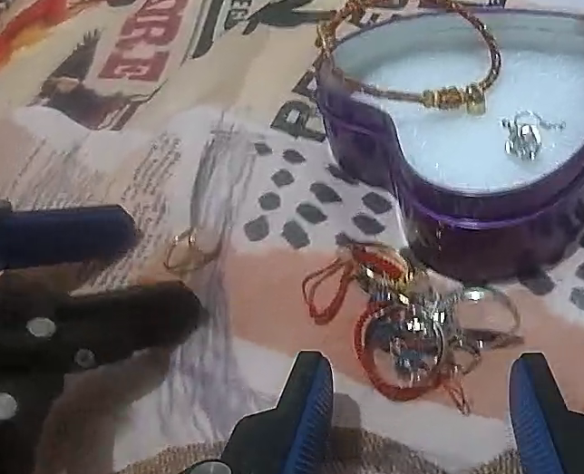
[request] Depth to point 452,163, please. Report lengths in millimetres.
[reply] 148 millimetres
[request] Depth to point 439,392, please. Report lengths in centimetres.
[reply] 13.2 centimetres
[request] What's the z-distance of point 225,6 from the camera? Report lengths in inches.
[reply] 12.8 inches
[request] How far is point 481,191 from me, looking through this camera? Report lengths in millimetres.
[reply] 135 millimetres
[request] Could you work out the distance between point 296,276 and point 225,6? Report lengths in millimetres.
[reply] 225 millimetres
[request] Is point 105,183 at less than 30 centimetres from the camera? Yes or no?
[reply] Yes
